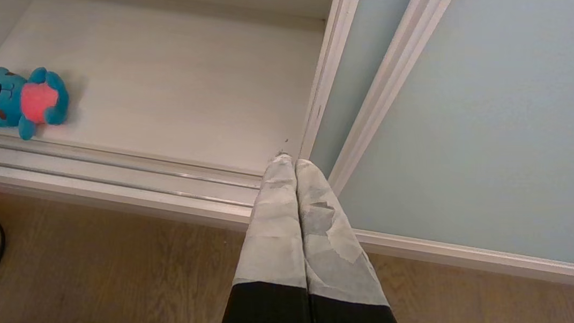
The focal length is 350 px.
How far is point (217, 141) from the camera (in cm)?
75.2
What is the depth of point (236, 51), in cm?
86.4
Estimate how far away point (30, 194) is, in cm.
75.5
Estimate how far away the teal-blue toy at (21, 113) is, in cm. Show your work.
Actual size: about 12.6 cm
Edges: (21, 76), (21, 137)
Size in pixels = 137 - 76 = 61 px
Distance from the camera = focal length * actual size / size in pixels = 350 * 12.6 / 61 = 72.3 cm
